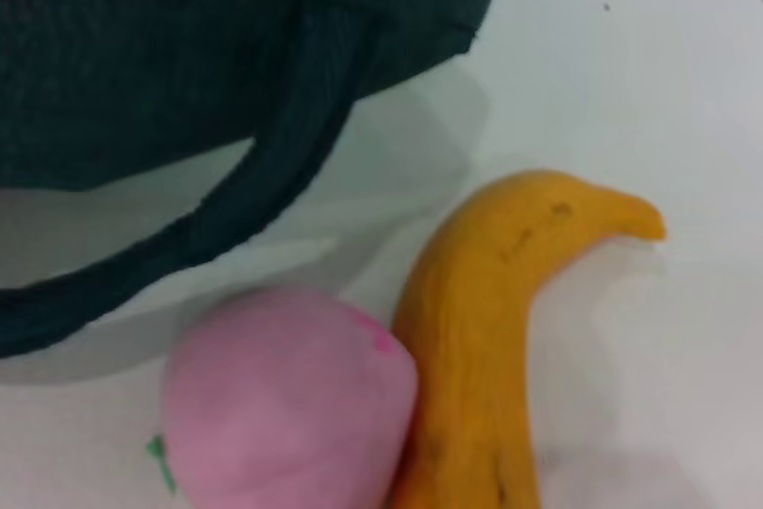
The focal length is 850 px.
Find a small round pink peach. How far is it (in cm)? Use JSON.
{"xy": [290, 416], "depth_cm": 20.7}
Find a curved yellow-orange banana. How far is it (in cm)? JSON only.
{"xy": [500, 341], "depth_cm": 23.2}
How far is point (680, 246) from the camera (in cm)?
30.3
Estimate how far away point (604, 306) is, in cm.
28.2
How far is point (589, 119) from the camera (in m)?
0.32
